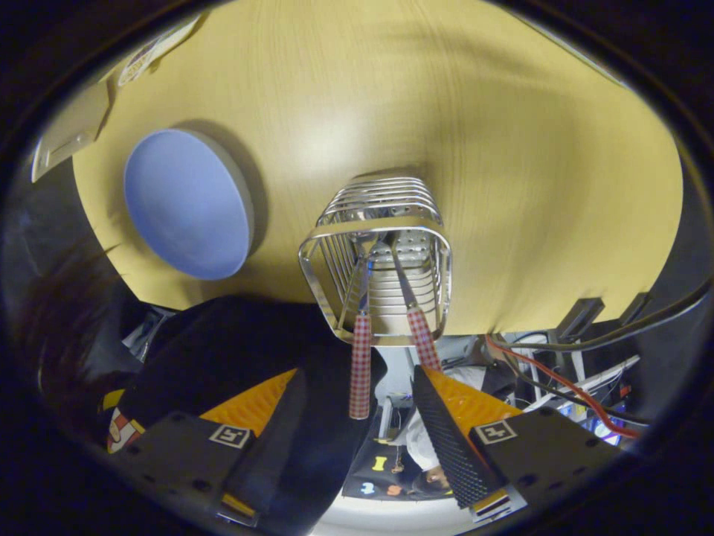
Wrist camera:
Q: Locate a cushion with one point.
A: not in frame
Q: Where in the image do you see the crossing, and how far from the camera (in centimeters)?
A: crossing not found
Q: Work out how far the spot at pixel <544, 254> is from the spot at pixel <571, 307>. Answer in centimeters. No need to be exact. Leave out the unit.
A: 14
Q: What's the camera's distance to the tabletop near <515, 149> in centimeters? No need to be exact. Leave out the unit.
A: 15
